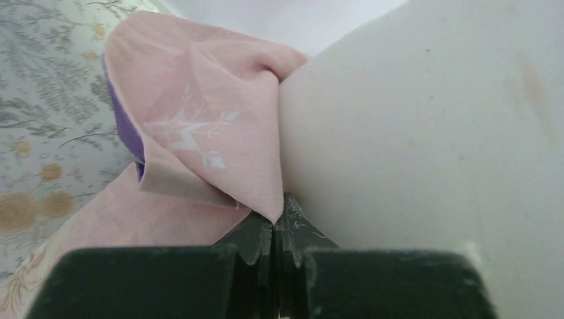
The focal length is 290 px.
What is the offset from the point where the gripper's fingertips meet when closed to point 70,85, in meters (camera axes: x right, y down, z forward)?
(-0.267, -0.117, 0.208)

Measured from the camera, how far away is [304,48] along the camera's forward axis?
0.630 meters

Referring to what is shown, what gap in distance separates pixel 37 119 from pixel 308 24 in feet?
1.534

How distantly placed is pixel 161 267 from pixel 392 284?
25mm

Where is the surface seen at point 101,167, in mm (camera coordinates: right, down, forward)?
(-246, 7, 383)

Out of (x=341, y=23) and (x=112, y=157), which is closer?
(x=112, y=157)

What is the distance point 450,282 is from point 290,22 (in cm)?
60.3

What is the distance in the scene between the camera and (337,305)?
2.9 centimetres

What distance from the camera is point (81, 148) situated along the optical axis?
1.188 feet

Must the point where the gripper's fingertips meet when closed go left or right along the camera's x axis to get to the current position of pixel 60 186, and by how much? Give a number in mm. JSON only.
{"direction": "left", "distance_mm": 263}

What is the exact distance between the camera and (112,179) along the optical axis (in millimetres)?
395

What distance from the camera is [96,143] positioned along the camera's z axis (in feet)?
1.246

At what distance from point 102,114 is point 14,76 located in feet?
0.318

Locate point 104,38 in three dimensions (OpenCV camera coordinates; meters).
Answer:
(-0.256, -0.178, 0.405)

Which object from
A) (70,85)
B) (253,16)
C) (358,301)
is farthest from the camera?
(253,16)

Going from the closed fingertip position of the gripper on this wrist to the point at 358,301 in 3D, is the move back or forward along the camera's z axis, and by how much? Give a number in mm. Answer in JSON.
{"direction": "back", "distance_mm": 120}

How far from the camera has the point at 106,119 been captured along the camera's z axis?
0.396 metres

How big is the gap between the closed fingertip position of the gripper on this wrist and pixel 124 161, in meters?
0.351

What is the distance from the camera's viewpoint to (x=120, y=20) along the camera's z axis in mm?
430

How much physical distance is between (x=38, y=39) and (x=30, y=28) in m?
0.012

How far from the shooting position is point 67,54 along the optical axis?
14.05 inches

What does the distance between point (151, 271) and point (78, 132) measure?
414 millimetres

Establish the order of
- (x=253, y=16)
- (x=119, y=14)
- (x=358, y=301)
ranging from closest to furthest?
(x=358, y=301) → (x=119, y=14) → (x=253, y=16)

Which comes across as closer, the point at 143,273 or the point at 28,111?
the point at 143,273

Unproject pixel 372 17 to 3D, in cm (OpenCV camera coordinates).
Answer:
(16.9, -27.7, 54.2)

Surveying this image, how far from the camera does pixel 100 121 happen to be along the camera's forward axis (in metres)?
0.388
